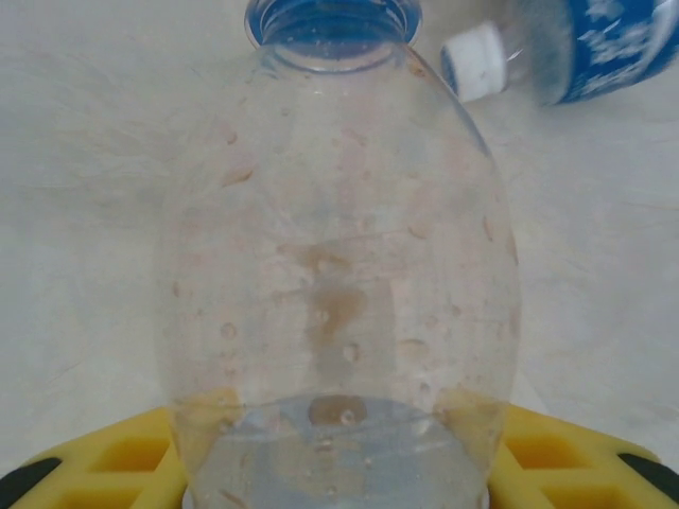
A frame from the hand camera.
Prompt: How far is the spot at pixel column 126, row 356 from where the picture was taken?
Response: 18.8 cm.

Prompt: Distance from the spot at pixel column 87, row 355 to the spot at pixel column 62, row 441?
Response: 3.8 cm.

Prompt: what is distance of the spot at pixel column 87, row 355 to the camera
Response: 18.8 cm.

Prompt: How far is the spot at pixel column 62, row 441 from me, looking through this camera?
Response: 18.3 cm.

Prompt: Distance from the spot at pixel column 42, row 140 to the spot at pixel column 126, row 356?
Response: 11.2 cm.

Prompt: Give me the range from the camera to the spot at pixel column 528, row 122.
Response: 20.8 cm.

